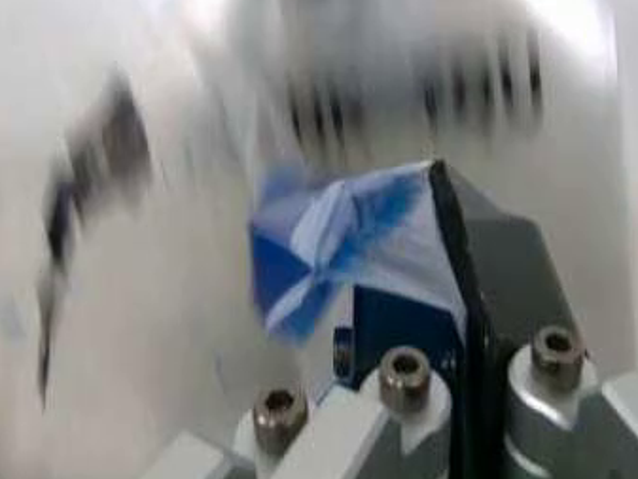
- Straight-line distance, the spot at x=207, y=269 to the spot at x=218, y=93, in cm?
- 9.7 cm
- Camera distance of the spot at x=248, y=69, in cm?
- 40.3 cm
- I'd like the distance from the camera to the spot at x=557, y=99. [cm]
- 33.6 cm
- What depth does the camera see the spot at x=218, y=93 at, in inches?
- 16.4 in
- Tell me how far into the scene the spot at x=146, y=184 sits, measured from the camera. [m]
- 0.457 m
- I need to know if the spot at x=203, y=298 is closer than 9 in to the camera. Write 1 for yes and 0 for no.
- 0
